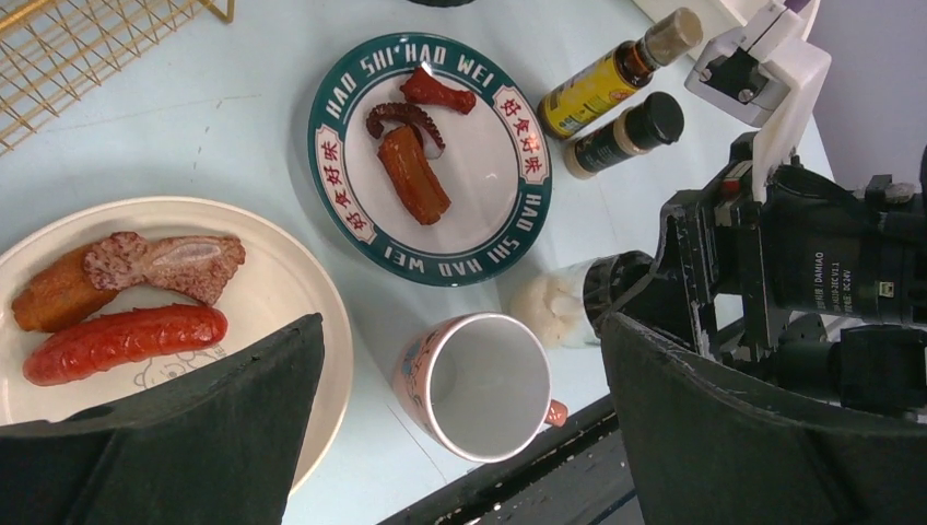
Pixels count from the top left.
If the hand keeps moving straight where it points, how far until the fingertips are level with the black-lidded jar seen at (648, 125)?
22.6 cm
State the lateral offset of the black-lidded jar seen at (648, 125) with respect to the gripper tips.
Right by 14.0 cm
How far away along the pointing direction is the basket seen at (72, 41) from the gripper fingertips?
20.6 cm
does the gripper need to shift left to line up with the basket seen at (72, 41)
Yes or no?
Yes
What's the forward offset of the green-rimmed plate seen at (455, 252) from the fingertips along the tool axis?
16.3 cm
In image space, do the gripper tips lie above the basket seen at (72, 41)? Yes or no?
No
